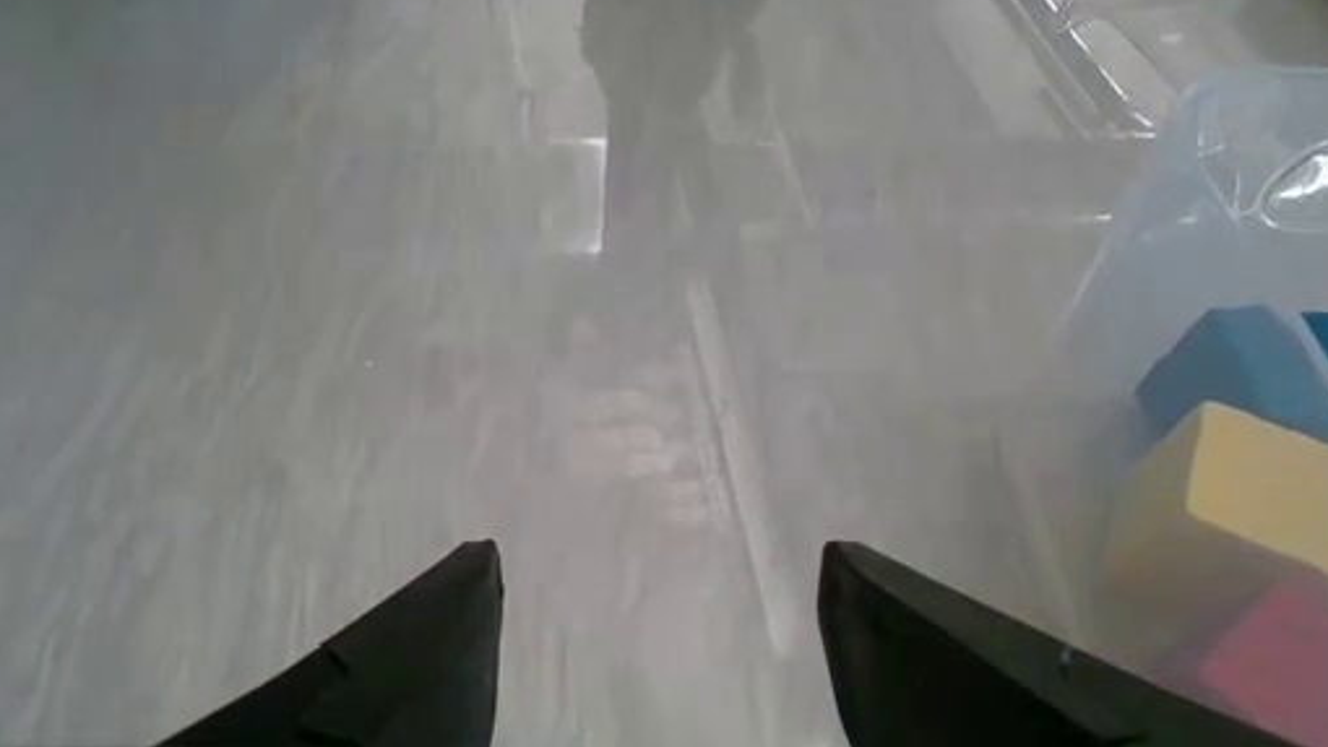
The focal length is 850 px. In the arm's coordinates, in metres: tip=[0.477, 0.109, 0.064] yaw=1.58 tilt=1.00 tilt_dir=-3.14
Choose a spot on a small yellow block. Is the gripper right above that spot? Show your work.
Small yellow block: pixel (1253, 501)
Going straight down, the gripper lands at: (623, 744)
Gap right in the image ~ 0.111 m
Gap up in the image ~ 0.033 m
Image right, in the arm's axes = (cos(yaw), sin(yaw)) = (cos(1.58), sin(1.58)) = (-0.009, 1.000)
Image up, in the arm's axes = (-sin(yaw), cos(yaw)) = (-1.000, -0.009)
Move = gap right * image right + gap up * image up = 0.111 * (-0.009, 1.000) + 0.033 * (-1.000, -0.009) = (-0.034, 0.111) m
New position = tip + move = (0.477, 0.109) + (-0.034, 0.111) = (0.443, 0.220) m
Distance to move = sqrt((-0.034)**2 + 0.111**2) = 0.116 m
Lined up (within 0.02 m)? 0.116 >= 0.02, so no
